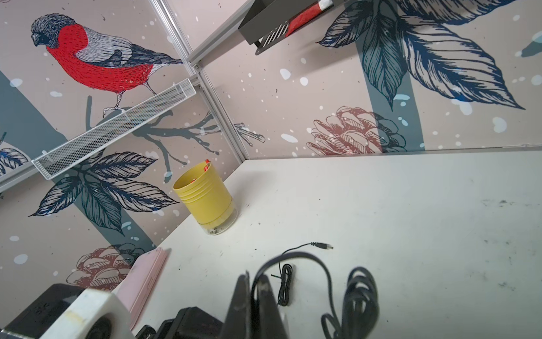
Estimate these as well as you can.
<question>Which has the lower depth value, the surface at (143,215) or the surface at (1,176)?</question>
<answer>surface at (1,176)</answer>
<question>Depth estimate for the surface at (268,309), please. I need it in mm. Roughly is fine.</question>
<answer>75</answer>
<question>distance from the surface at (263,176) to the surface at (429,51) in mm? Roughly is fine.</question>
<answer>492</answer>
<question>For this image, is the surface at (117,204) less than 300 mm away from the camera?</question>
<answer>Nope</answer>
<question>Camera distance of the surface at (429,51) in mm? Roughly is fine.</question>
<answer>425</answer>
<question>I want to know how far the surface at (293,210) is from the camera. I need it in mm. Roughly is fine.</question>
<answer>523</answer>
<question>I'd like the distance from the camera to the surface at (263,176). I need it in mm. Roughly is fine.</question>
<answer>724</answer>
